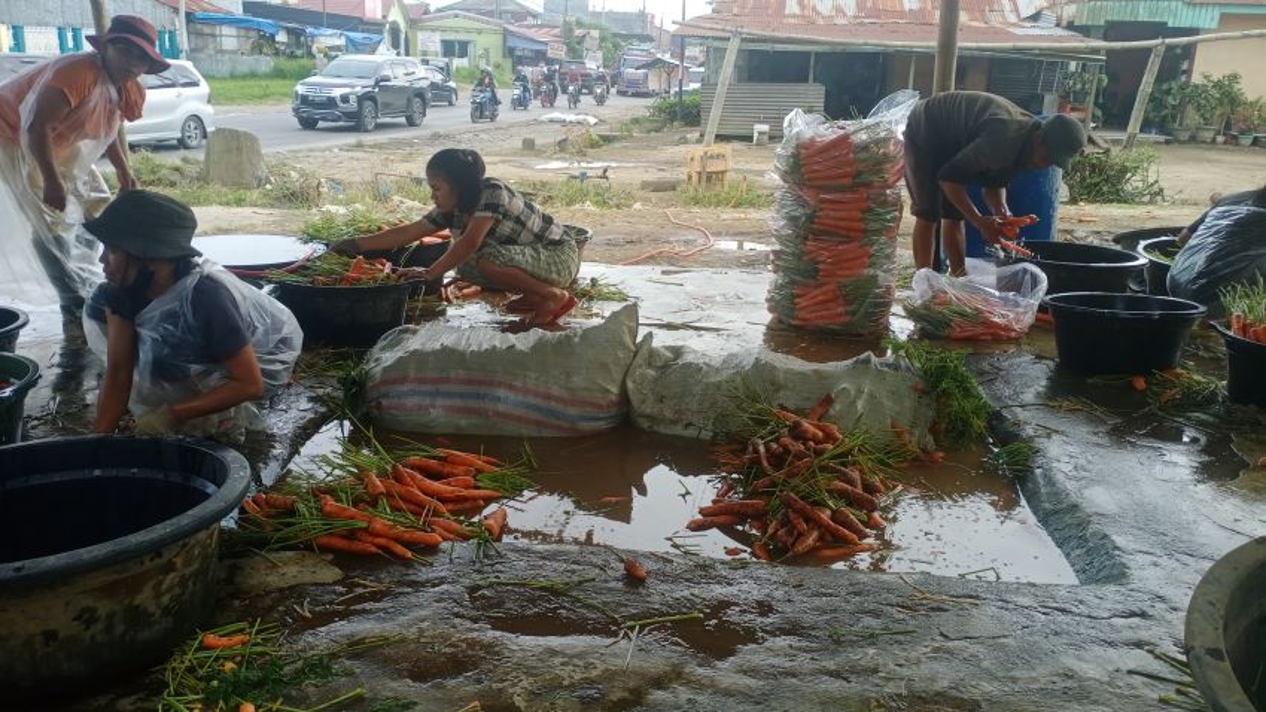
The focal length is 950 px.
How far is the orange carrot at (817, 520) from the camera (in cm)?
339.8
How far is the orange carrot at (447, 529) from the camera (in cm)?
329.1
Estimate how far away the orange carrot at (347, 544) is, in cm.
314.5
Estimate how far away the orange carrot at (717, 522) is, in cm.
350.3
